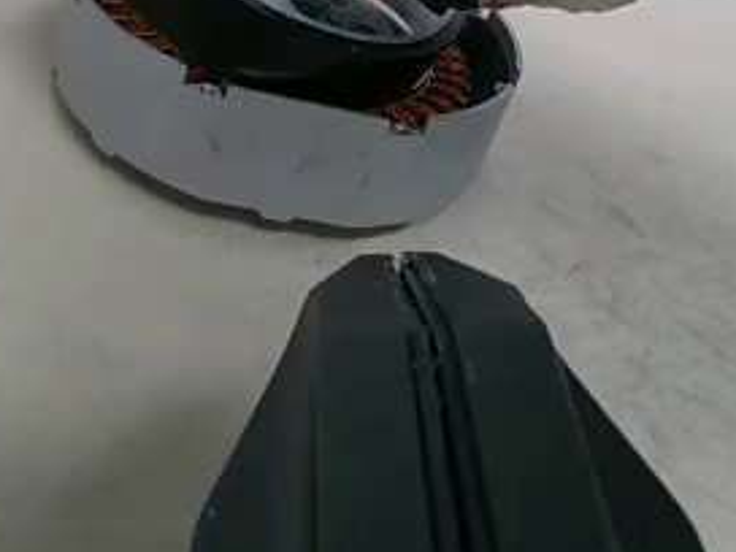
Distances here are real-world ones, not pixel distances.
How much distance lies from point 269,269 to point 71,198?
0.122 feet

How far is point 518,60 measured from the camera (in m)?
0.21

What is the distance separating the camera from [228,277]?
0.598 feet

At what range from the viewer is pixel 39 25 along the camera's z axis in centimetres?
22.7

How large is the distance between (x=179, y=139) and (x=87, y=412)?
54 mm

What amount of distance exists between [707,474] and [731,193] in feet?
0.32

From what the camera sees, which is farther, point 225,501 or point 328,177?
point 328,177

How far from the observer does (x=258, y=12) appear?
16.5 centimetres

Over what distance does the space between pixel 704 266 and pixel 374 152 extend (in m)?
0.09

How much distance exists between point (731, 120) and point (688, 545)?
24.0 cm

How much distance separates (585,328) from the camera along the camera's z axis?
201mm

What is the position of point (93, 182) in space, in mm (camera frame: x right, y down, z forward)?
(-50, -17, 191)

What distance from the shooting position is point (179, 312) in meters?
0.17

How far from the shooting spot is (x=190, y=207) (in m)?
0.19

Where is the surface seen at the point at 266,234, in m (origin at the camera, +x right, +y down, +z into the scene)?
(-0.019, -0.008, 0.195)

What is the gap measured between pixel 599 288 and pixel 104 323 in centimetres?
9.8

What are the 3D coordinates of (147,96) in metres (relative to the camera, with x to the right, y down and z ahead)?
(-0.038, -0.031, 0.180)

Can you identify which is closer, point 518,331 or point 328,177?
point 518,331

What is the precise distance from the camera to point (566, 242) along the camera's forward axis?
8.73 inches

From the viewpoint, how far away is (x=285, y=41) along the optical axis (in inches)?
6.65
